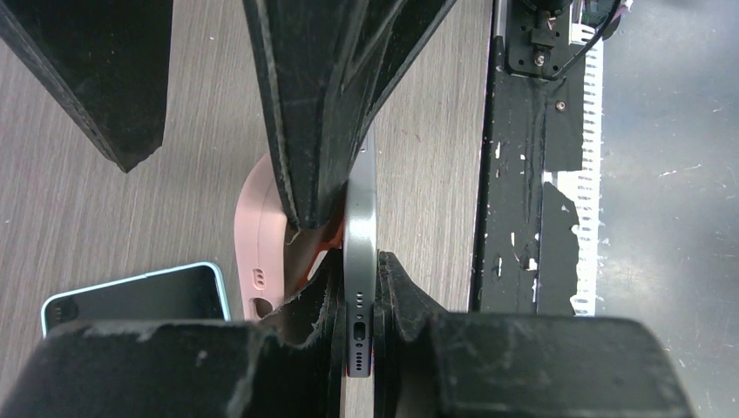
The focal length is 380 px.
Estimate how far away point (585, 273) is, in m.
0.398
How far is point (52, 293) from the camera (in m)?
0.334
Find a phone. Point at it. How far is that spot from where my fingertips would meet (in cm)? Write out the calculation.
Where the fingertips would meet: at (361, 256), depth ~ 14.9 cm
Phone: at (180, 292), depth ~ 33.9 cm
Forward = object depth - fingertip depth = 33.9 - 14.9 = 19.0 cm
Right of the fingertips ~ -16.7 cm
Down from the fingertips ~ 5.6 cm
Straight-line distance = sqrt(forward**2 + right**2 + down**2) = sqrt(19.0**2 + (-16.7)**2 + 5.6**2) = 25.9 cm
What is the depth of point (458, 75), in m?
0.407
